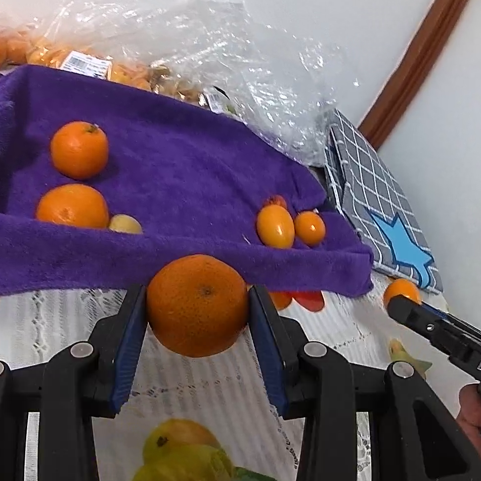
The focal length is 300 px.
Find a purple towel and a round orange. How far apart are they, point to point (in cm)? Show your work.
Purple towel: at (190, 171), depth: about 28.6 cm
Round orange: at (197, 300), depth: about 10.7 cm
Offset across the image: about 7.2 cm
Depth offset = 28.6 - 10.7 = 17.9 cm
Distance = sqrt(offset across the image^2 + depth offset^2) = sqrt(7.2^2 + 17.9^2) = 19.3 cm
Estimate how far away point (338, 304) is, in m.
0.25
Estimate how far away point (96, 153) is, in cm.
19.7
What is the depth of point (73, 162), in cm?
19.0
